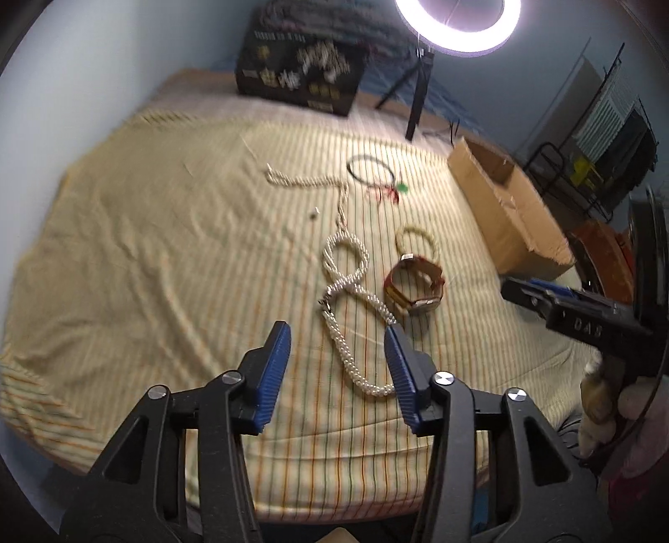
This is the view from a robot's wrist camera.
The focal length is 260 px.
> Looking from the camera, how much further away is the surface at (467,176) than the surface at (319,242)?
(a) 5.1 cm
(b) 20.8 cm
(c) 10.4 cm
c
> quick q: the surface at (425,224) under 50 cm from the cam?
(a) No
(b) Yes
b
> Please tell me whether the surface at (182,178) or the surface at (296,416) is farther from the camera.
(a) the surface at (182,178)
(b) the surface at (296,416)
a
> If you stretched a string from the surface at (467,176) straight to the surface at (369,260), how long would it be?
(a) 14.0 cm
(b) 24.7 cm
b
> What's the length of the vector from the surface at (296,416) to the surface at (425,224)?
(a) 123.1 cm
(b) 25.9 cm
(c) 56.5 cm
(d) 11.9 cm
b
